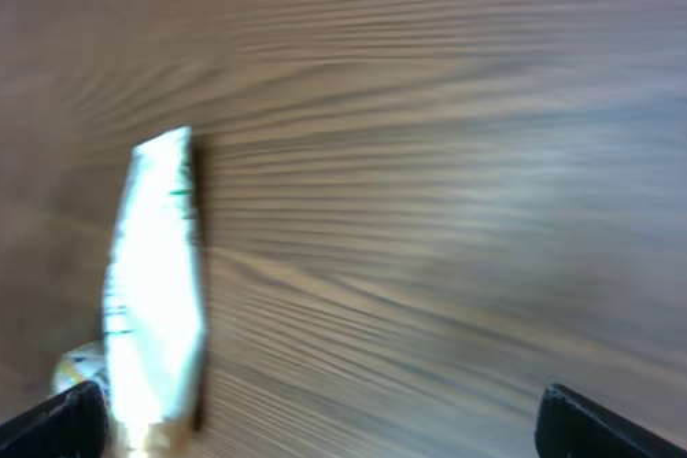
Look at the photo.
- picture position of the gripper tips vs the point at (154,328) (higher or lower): Lower.
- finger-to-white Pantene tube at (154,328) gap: 21.5 centimetres.
